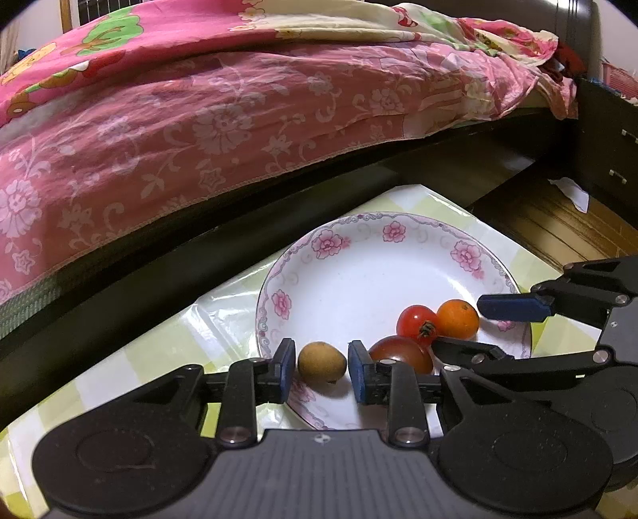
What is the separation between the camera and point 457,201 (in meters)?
0.43

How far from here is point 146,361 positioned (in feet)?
0.61

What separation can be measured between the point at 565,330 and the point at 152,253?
335mm

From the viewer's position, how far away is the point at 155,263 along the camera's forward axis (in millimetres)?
192

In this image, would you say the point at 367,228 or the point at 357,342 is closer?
the point at 357,342

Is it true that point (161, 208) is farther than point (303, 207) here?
No

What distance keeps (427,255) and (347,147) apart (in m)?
0.12

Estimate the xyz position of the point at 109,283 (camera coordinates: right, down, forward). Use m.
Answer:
(-0.154, 0.005, 0.175)

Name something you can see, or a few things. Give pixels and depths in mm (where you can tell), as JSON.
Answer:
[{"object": "small tan round fruit", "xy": [322, 363], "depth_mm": 143}, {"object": "small orange", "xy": [457, 319], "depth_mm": 174}, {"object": "white plate", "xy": [331, 244], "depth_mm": 230}, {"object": "bright red tomato", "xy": [417, 323], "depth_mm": 171}, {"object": "dark red-brown tomato", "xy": [401, 353]}, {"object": "green-and-white checked cover", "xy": [160, 351], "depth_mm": 192}]

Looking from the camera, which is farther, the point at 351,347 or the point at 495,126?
the point at 495,126

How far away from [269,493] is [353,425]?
0.12m

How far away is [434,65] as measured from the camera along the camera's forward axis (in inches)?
10.56

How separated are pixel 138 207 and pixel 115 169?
0.03 m

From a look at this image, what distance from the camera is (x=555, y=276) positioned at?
216mm

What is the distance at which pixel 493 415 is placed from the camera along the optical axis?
0.197ft

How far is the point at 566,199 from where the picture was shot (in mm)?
812

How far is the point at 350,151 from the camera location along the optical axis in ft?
0.87

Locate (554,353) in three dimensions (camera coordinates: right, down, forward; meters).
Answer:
(0.185, 0.062, 0.176)
